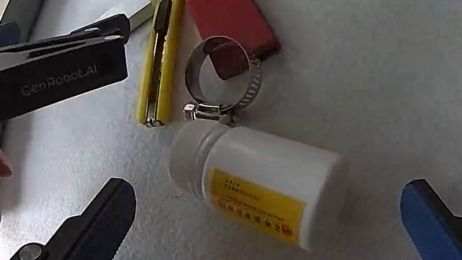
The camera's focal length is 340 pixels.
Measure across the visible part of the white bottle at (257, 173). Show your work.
Physical span ~ 3.1 cm
Endpoints: (241, 221), (271, 134)
Apparent span = sqrt((271 - 241)**2 + (221 - 134)**2) = 92 px
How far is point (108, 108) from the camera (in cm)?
18.2
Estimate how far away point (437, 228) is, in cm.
8.0
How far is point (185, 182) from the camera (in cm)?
11.9
